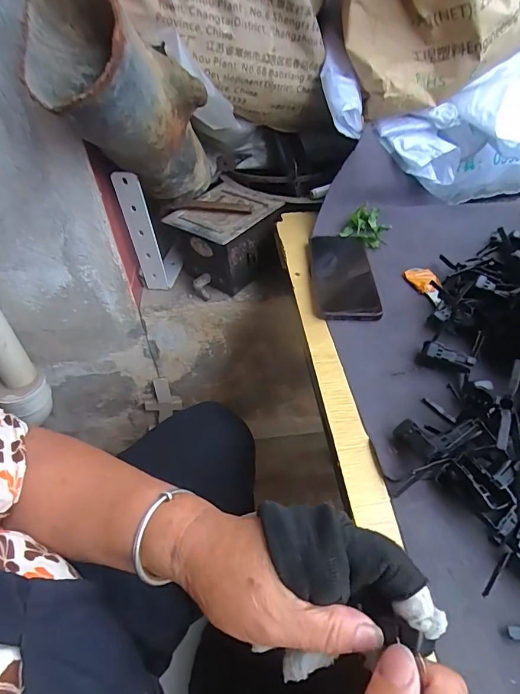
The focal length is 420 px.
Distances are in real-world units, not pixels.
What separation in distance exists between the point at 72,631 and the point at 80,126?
0.40 m

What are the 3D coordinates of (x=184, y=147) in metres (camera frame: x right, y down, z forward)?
(-0.097, -0.255, 0.533)

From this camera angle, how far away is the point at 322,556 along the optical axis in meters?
0.21

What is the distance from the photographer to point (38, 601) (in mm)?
215

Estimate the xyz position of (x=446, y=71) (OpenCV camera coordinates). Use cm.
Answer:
(26.3, -38.9, 58.8)

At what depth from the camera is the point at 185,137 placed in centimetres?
52.8

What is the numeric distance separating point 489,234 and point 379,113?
0.778 ft

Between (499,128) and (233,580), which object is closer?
(233,580)

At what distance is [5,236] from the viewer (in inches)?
21.49

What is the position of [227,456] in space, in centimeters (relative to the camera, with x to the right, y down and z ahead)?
(-4.2, 13.9, 53.1)

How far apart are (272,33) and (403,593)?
628mm

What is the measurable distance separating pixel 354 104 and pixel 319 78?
73mm

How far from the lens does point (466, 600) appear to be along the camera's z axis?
0.28 m

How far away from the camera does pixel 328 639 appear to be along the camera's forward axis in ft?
0.67

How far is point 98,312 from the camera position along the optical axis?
65.1cm

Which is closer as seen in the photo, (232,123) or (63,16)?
(63,16)

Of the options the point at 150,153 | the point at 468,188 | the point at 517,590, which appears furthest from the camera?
the point at 468,188

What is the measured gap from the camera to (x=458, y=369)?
1.389 feet

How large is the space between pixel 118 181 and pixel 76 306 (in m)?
0.20

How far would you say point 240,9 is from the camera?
523mm

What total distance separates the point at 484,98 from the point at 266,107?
33.1 cm

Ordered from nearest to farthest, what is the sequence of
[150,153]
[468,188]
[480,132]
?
[150,153] < [480,132] < [468,188]

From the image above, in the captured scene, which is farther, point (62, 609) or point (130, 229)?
point (130, 229)
